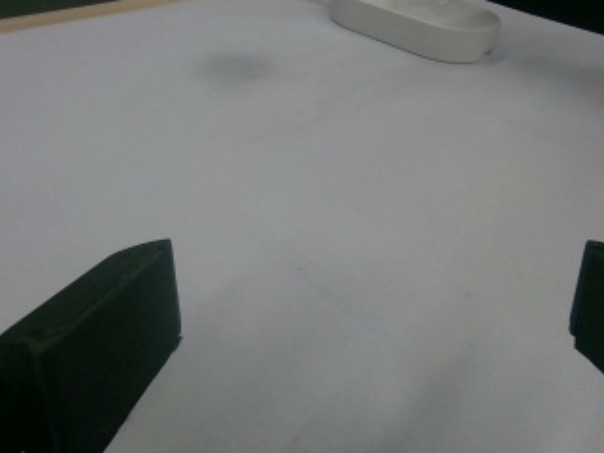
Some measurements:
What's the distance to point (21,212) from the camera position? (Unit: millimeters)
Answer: 211 mm
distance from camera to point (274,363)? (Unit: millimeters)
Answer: 159 mm
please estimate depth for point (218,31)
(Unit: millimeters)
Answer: 382 mm
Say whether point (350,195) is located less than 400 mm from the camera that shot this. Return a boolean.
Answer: True
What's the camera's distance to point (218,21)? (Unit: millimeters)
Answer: 396 mm
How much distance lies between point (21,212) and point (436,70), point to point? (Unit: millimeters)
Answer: 321 mm
